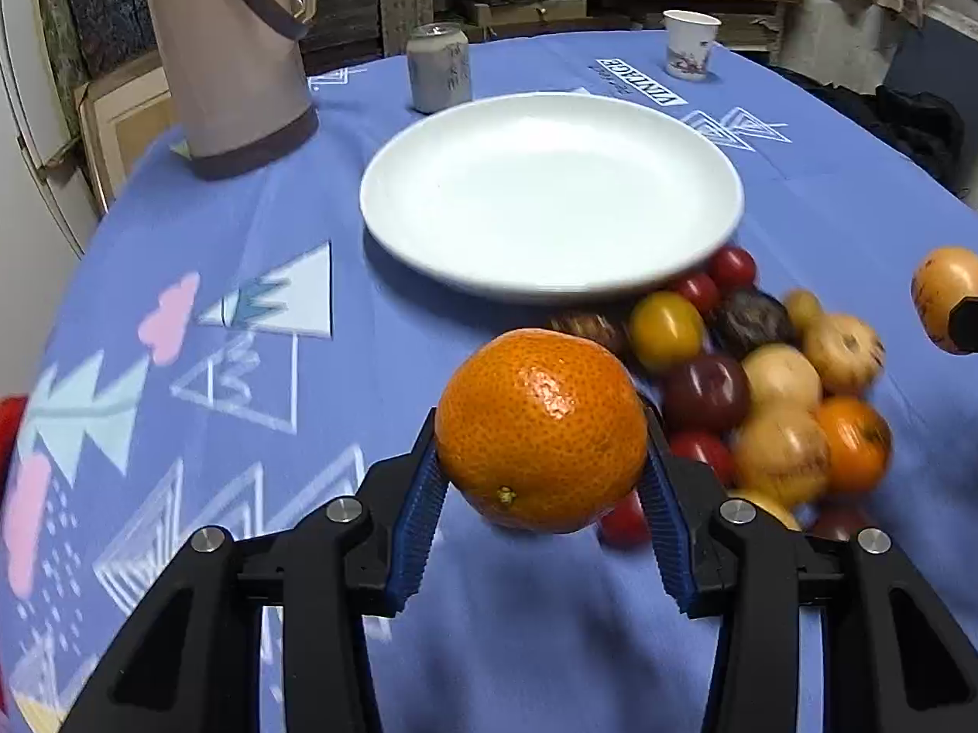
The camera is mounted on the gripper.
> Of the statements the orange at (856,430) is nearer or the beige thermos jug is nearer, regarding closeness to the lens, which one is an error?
The beige thermos jug is nearer.
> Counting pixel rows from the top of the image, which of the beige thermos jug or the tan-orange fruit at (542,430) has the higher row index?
The tan-orange fruit.
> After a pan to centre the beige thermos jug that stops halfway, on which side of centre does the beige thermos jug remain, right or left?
Left.
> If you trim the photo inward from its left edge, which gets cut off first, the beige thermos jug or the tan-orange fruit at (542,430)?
The beige thermos jug.
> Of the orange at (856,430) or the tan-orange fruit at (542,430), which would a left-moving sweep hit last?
The tan-orange fruit.
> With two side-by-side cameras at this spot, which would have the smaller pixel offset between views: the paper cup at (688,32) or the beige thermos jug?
The paper cup.
